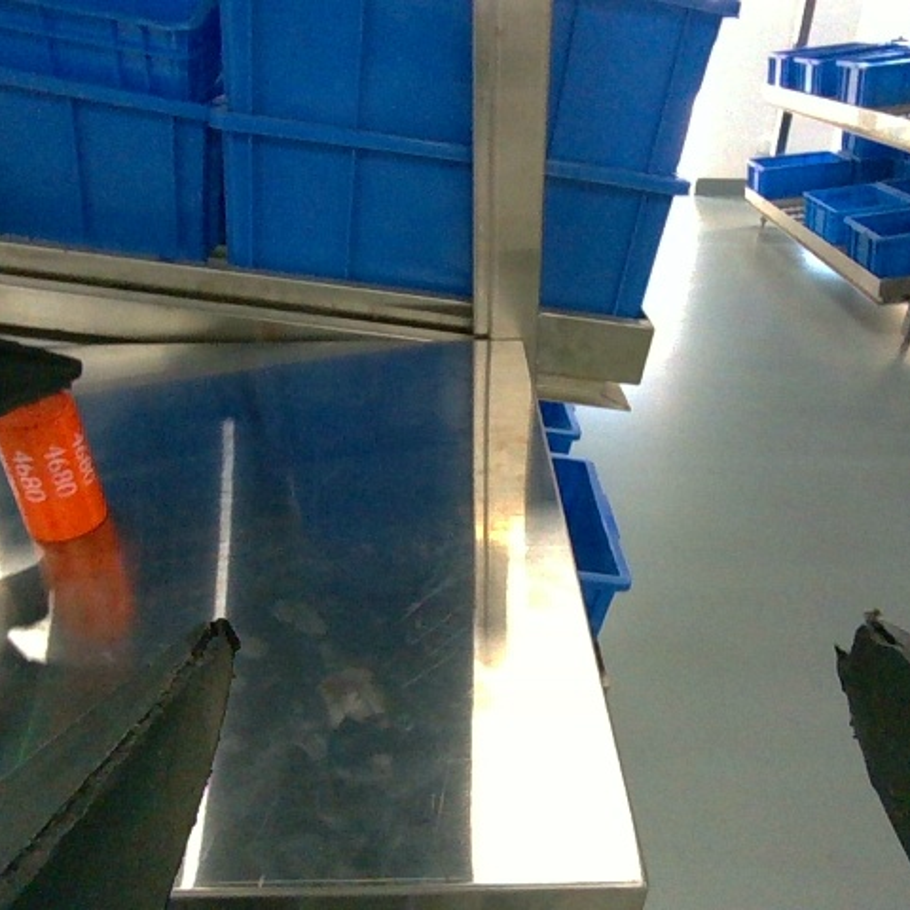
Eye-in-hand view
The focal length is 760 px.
fingertips to the capacitor along approach axis: 12.1 inches
sideways move to the capacitor: 10.2 inches left
